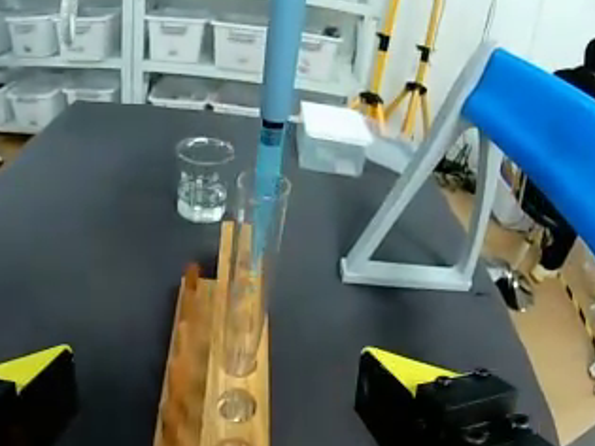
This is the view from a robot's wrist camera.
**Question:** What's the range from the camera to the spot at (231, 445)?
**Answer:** 178 millimeters

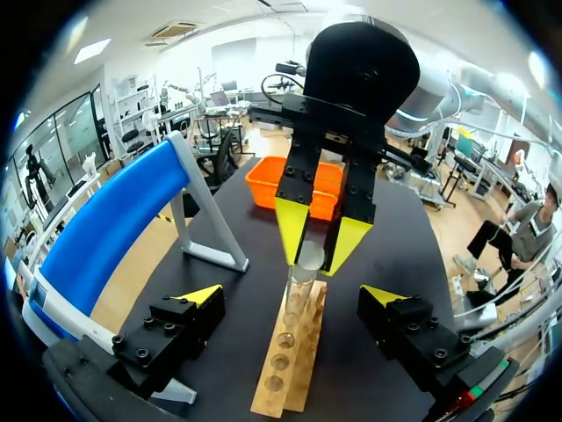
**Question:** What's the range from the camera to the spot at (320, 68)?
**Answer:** 83 millimeters

